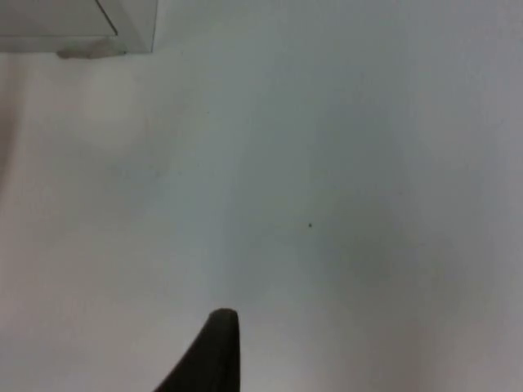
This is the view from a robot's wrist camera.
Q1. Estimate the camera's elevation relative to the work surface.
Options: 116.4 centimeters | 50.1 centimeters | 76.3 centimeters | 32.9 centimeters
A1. 32.9 centimeters

